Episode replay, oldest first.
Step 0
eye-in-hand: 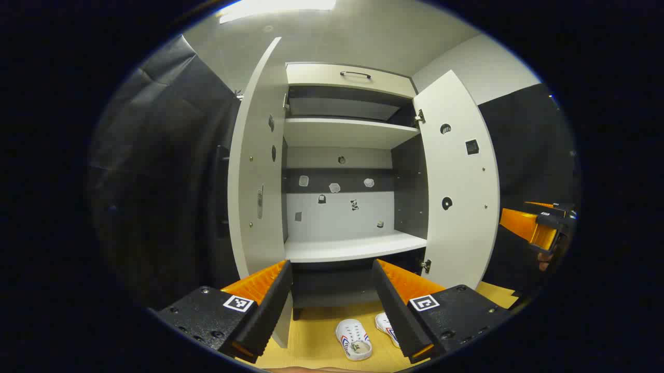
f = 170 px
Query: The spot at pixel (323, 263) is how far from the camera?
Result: 25.1 in
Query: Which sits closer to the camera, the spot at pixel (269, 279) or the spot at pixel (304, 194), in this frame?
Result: the spot at pixel (269, 279)
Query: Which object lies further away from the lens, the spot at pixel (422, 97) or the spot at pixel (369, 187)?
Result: the spot at pixel (369, 187)
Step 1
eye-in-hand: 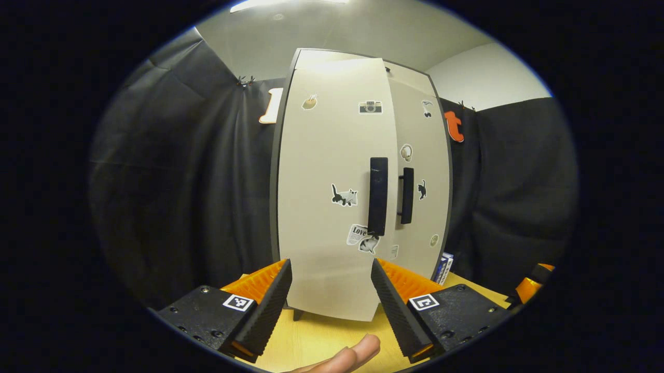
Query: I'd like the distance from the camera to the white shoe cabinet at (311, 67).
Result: 13.5 in
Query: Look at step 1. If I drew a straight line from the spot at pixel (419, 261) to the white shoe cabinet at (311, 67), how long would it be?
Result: 27.1 in
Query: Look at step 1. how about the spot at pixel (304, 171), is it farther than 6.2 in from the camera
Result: yes
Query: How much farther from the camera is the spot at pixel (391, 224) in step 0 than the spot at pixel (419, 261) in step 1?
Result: 13.0 in
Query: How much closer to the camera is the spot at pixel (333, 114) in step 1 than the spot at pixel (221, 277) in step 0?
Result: 11.2 in
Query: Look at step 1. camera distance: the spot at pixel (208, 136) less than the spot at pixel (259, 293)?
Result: no
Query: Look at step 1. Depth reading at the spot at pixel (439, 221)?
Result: 15.1 in
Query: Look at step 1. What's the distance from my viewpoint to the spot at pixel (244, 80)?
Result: 31.0 in
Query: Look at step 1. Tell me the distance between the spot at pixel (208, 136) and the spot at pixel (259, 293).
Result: 32.6 in
